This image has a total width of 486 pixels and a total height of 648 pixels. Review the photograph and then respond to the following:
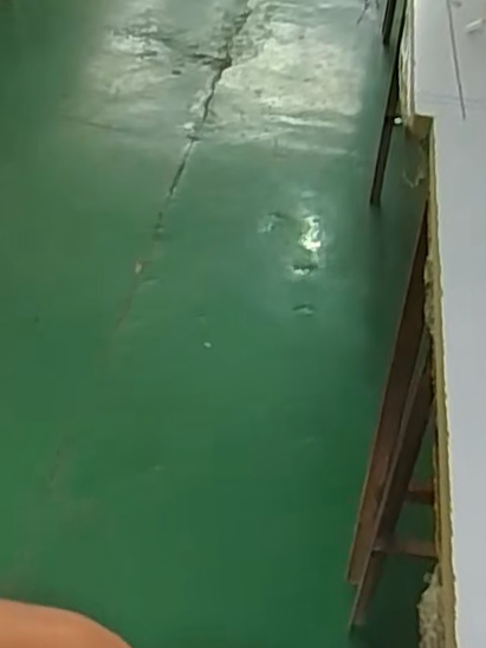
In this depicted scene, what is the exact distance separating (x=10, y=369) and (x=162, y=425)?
374mm

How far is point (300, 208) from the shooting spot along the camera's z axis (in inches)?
77.87

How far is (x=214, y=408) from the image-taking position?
1.586m

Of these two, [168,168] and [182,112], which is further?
[182,112]

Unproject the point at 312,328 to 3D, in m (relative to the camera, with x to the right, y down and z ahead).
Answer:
(0.159, 0.010, 1.690)

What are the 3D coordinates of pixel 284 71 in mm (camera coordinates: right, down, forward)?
(141, -831, 2561)

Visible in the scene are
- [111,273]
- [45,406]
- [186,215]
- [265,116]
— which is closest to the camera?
[45,406]

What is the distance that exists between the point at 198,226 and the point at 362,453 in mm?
790

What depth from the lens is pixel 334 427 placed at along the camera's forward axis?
148.0 cm

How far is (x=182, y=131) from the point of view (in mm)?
2262

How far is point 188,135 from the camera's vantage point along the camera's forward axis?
2256mm

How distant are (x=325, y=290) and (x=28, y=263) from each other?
68.1cm

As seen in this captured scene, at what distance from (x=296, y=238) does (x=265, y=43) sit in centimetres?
112.4

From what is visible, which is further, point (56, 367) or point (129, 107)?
point (129, 107)

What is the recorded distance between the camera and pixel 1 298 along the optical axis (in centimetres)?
169.8

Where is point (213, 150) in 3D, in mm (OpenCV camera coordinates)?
(-83, -502, 2250)

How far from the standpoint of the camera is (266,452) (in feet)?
4.777

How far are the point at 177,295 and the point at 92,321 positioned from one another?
0.203 meters

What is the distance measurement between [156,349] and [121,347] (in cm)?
7.9

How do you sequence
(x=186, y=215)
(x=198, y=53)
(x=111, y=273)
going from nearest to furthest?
(x=111, y=273) < (x=186, y=215) < (x=198, y=53)

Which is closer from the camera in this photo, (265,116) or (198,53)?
(265,116)

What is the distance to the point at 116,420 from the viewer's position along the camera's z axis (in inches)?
61.87

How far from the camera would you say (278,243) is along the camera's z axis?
1.845 meters
